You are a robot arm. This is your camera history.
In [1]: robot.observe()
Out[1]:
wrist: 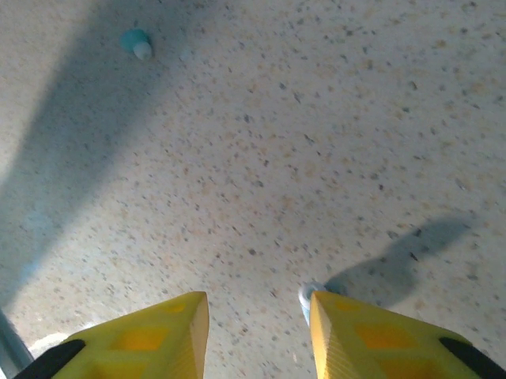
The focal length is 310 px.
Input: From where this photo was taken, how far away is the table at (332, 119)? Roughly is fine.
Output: 15 cm
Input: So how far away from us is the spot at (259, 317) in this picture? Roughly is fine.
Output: 16 cm
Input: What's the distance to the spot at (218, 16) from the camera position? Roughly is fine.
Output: 19 cm
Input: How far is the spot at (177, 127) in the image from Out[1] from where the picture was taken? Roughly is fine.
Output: 20 cm
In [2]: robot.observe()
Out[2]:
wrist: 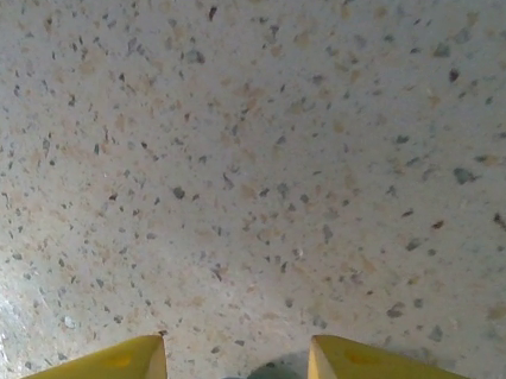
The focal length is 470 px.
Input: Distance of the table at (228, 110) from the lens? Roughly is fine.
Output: 12 cm
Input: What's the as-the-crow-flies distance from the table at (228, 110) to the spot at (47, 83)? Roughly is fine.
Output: 6 cm
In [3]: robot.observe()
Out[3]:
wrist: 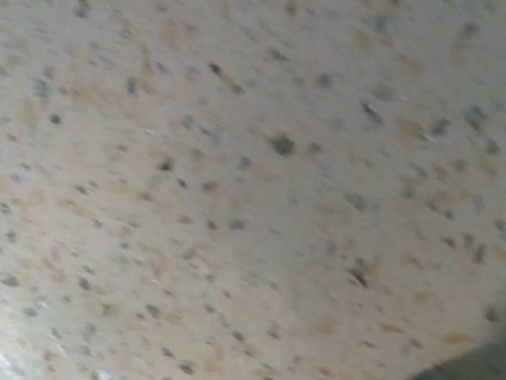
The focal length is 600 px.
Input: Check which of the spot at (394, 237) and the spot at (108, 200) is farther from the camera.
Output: the spot at (108, 200)
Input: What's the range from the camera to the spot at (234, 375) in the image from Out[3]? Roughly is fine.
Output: 11 cm
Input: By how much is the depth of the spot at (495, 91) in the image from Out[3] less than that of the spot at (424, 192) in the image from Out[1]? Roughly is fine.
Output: 5 cm
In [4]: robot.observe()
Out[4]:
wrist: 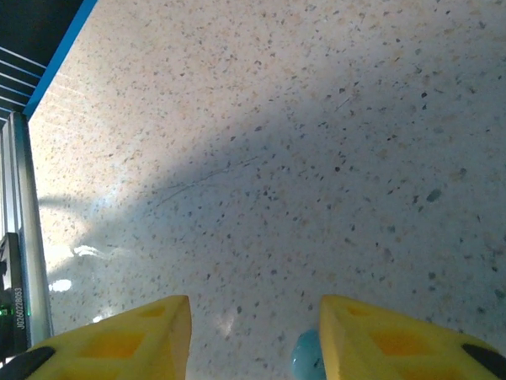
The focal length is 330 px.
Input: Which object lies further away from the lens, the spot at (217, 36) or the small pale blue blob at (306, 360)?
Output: the spot at (217, 36)
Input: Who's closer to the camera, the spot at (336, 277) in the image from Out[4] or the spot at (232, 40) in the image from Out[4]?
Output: the spot at (336, 277) in the image from Out[4]
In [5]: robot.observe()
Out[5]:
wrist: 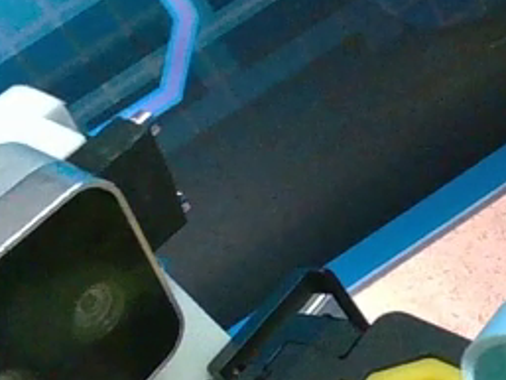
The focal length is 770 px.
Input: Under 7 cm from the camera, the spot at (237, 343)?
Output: no
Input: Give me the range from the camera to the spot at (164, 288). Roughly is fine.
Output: 13 cm
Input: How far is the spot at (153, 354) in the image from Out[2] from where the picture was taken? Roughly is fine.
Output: 8 cm
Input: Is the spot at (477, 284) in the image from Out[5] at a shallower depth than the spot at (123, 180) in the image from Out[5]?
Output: no
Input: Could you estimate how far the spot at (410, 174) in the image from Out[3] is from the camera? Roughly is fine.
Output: 9 cm
